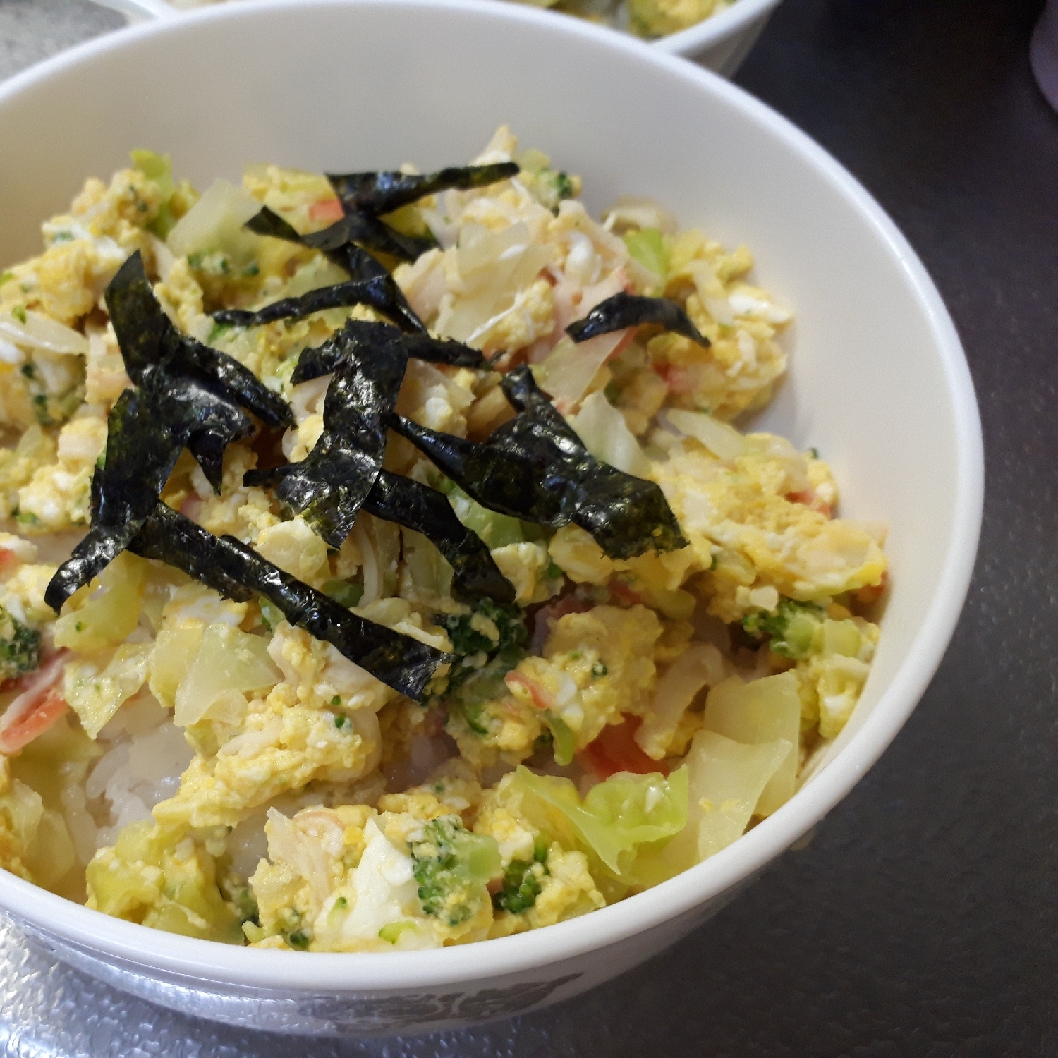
depth to the food in bowl at x=374, y=558 (millimeters) ... 151
the surface at x=178, y=543 depth (millimeters) ... 151
line length the chopped vegetable at x=613, y=811 to the broccoli floret at x=482, y=659 (millimeters) ... 22
